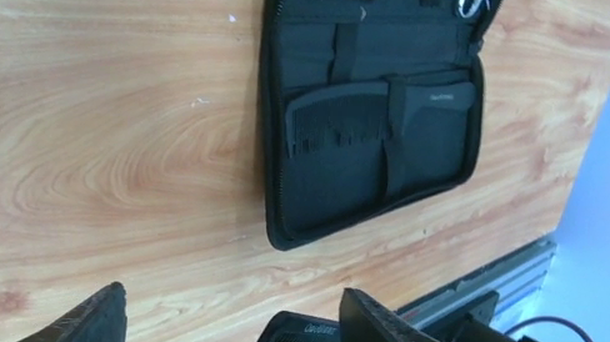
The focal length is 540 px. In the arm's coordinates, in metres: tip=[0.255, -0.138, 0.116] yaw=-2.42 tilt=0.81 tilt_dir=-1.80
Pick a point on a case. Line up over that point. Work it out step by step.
Case: at (373, 76)
Spot straight below the gripper: (59, 180)
Error right in the image ≈ 0.200 m
Error up in the image ≈ 0.023 m
Image right, in the arm's axes = (cos(yaw), sin(yaw)) = (cos(-2.42), sin(-2.42)) = (-0.751, -0.661)
Image up, in the arm's axes = (-sin(yaw), cos(yaw)) = (0.661, -0.751)
Move = error right · image right + error up · image up = 0.200 · (-0.751, -0.661) + 0.023 · (0.661, -0.751) = (-0.135, -0.149) m
Target = tip + move = (0.255, -0.138) + (-0.135, -0.149) = (0.120, -0.287) m
Distance to move = √((-0.135)² + (-0.149)²) = 0.201 m
Lined up before moving (within 0.02 m)? 0.201 ≥ 0.02, so no
